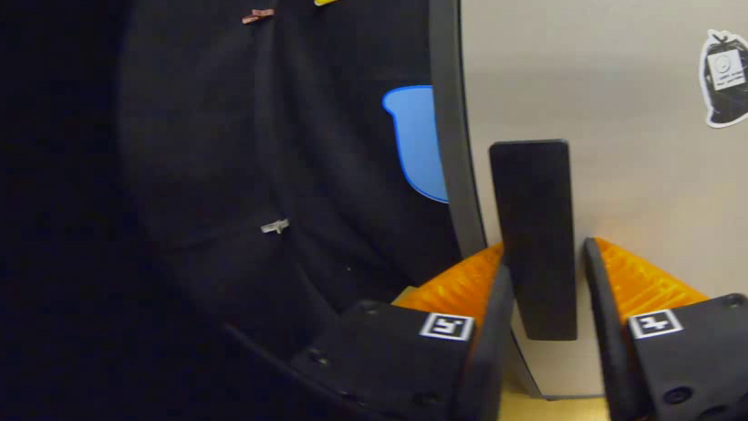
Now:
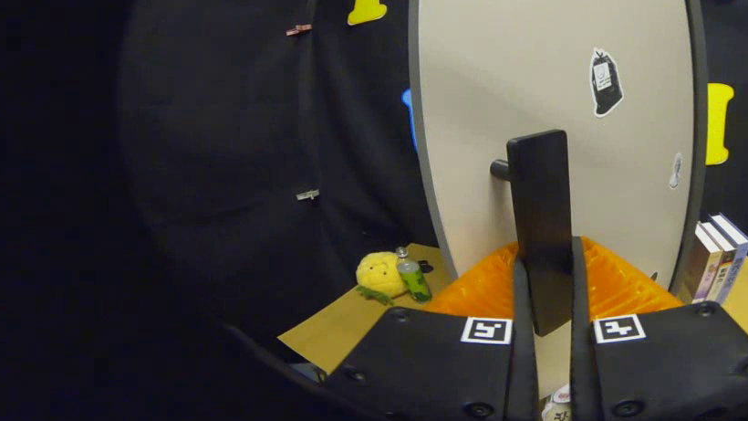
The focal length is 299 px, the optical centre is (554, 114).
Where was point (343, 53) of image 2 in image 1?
[310, 44]
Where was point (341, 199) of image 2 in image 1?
[316, 230]
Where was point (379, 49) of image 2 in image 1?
[353, 37]
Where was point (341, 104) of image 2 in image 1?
[307, 110]
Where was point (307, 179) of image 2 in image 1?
[272, 206]
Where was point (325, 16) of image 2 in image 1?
out of view
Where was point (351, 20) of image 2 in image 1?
out of view
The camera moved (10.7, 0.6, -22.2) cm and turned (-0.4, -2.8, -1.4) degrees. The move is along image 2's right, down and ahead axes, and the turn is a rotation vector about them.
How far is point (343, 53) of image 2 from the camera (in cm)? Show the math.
Same point in image 1: (310, 44)
Lens distortion: too large to triangulate
Depth ≈ 86.0 cm
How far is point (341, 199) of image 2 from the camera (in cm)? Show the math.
Same point in image 1: (316, 230)
Lens distortion: too large to triangulate
Depth ≈ 87.7 cm
